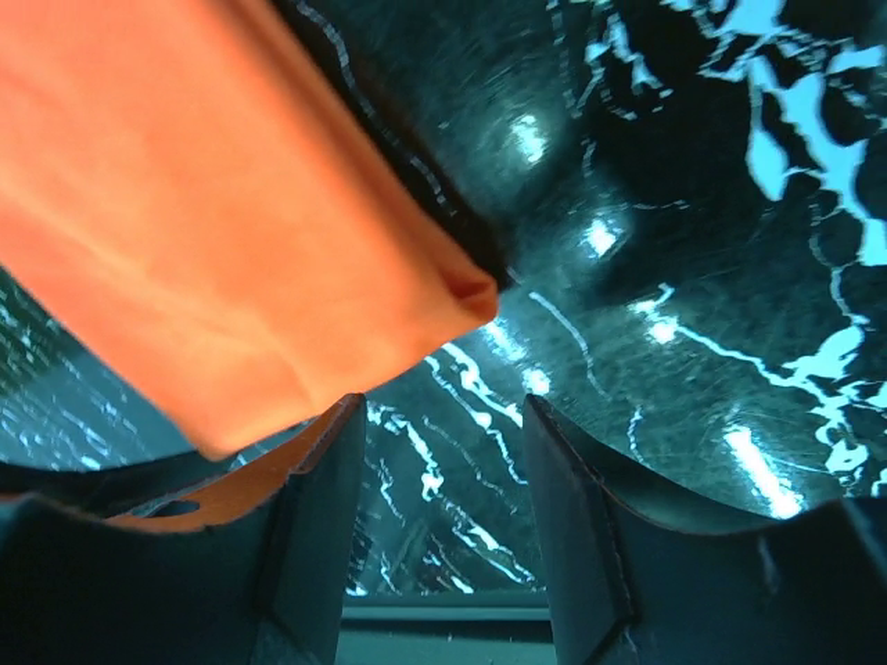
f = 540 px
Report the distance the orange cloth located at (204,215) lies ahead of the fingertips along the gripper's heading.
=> about 2.5 in
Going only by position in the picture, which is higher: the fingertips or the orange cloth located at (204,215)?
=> the orange cloth located at (204,215)
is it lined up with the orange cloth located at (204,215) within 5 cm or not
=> no
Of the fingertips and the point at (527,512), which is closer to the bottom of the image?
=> the point at (527,512)
